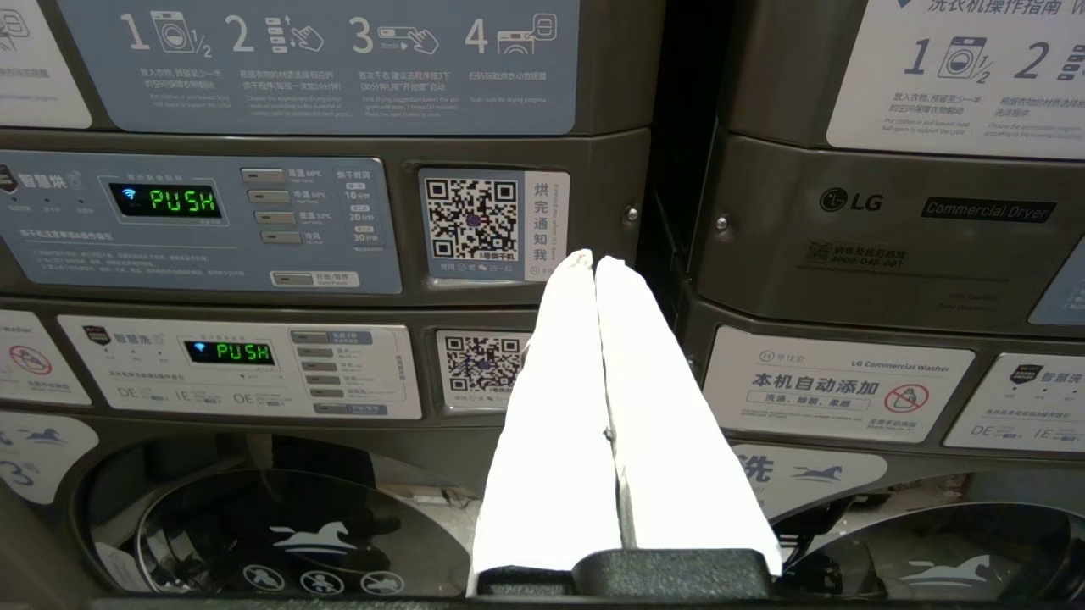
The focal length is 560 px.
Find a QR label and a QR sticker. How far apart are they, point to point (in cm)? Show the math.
QR label: pixel (480, 352), depth ≈ 45.8 cm
QR sticker: pixel (472, 206), depth ≈ 37.9 cm
Difference across the image ≈ 10.6 cm
Depth difference = 45.8 - 37.9 = 7.9 cm
Straight-line distance = √(difference across the image² + depth difference²) = √(10.6² + 7.9²) = 13.2 cm
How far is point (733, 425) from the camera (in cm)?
49.4
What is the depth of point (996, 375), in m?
0.431
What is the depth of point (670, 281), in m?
0.476
